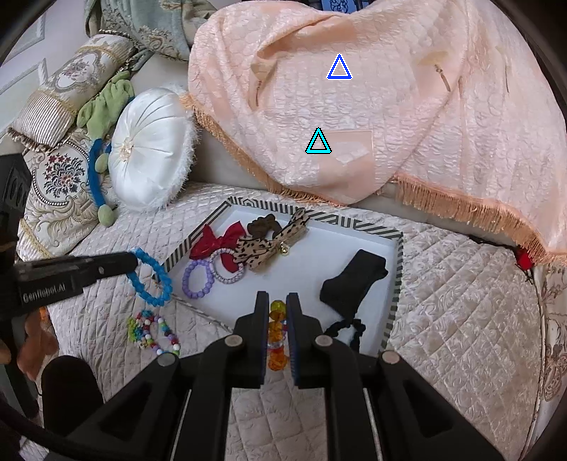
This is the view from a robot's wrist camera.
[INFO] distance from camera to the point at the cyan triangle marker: 361 millimeters
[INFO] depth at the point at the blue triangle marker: 306 millimeters
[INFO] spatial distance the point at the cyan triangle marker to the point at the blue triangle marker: 172 millimeters
